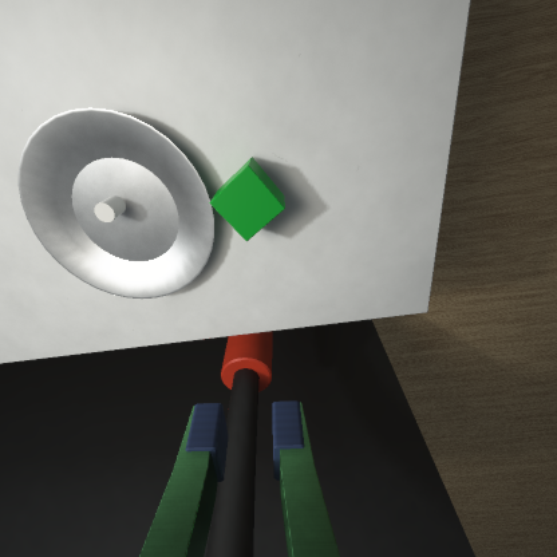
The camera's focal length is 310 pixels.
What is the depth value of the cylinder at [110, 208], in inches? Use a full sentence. The distance from the camera to the cylinder at [110, 208] is 14.8 inches.
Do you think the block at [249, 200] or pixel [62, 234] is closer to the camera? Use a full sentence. Between the block at [249, 200] and pixel [62, 234], the lens is nearest to the block at [249, 200].
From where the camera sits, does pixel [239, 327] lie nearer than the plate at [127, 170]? No.
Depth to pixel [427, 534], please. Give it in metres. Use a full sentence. The camera sees pixel [427, 534] at a depth of 0.460 metres.
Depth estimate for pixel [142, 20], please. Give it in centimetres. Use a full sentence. Looking through the camera, pixel [142, 20] is about 33.2 centimetres away.
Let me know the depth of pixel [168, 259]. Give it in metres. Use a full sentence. Seen from the camera, pixel [168, 259] lies at a depth of 0.443 metres.
